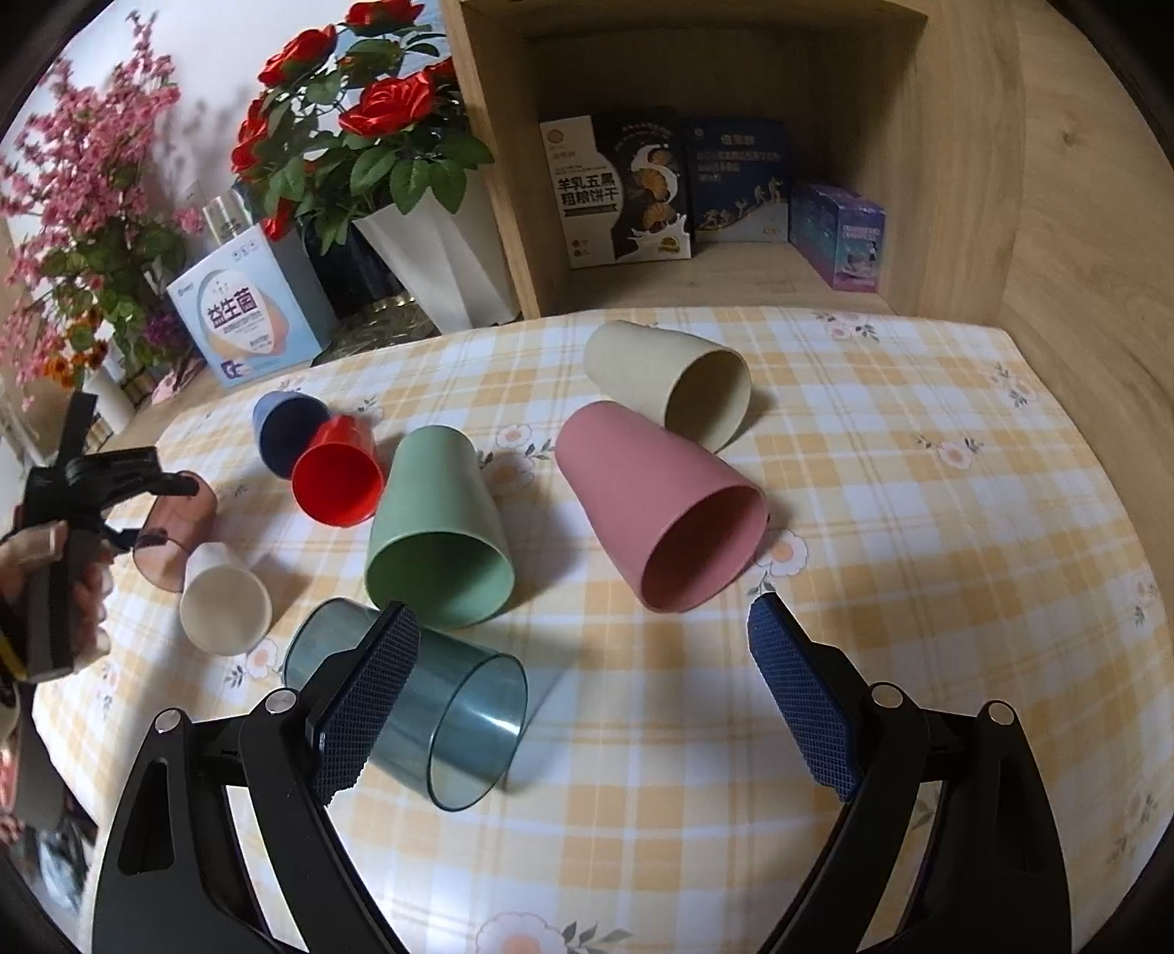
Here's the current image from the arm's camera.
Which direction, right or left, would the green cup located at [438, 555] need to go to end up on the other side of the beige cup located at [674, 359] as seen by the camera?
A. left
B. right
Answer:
B
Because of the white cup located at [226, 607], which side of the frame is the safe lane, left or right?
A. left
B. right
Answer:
B
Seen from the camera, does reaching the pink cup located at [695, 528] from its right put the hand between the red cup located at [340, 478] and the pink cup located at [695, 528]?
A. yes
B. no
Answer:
B
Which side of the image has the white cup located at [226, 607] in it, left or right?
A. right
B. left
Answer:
B
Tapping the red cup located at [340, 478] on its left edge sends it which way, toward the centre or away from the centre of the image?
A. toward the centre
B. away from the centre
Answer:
A
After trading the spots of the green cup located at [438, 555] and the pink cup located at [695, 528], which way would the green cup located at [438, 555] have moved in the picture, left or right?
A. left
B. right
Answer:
B
